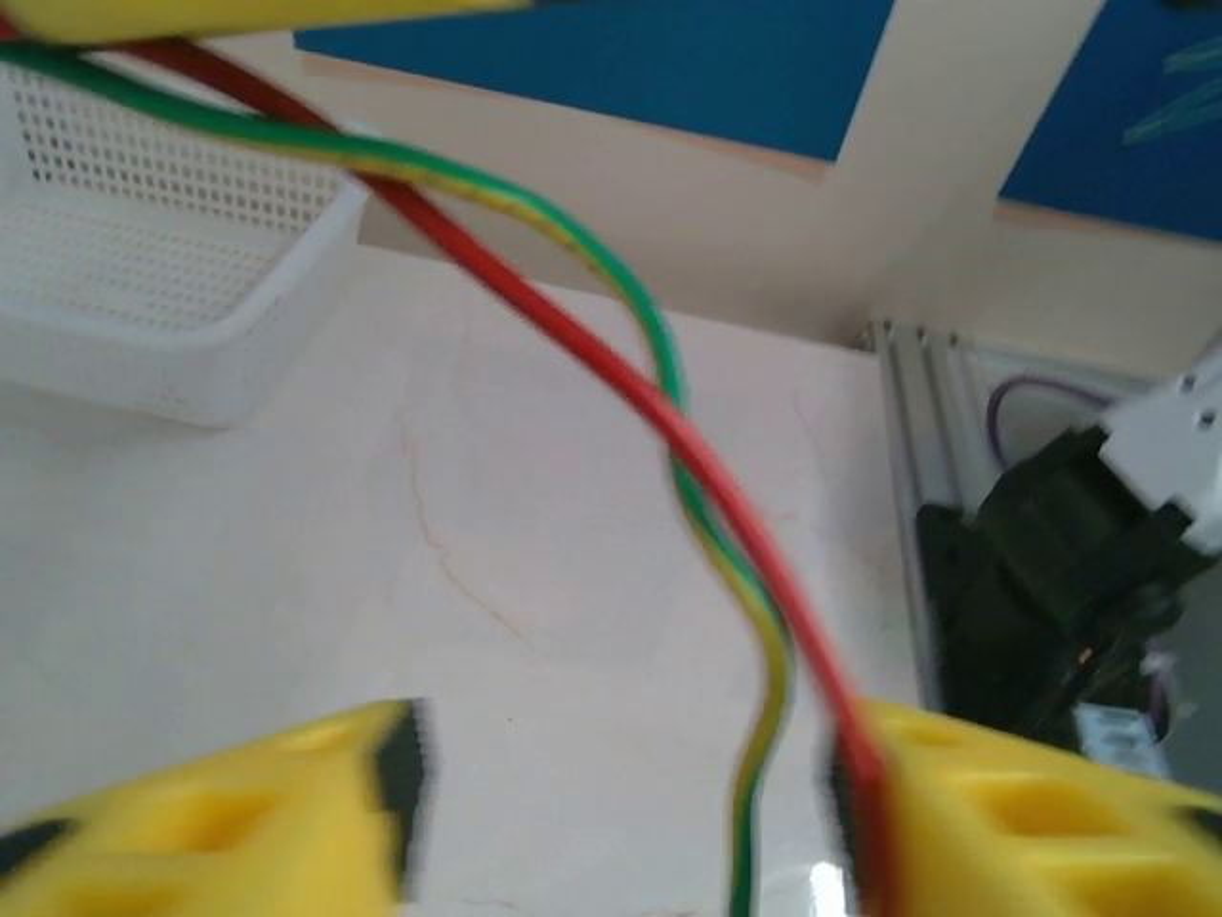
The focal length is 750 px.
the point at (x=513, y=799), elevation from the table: 0.0cm
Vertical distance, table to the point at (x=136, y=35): 33.8cm
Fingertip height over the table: 27.0cm
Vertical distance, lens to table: 36.2cm
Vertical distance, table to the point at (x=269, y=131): 33.0cm
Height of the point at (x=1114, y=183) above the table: 15.2cm
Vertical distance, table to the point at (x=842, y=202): 9.5cm
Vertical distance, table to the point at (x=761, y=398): 0.0cm
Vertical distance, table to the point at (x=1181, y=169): 17.1cm
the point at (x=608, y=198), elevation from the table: 5.9cm
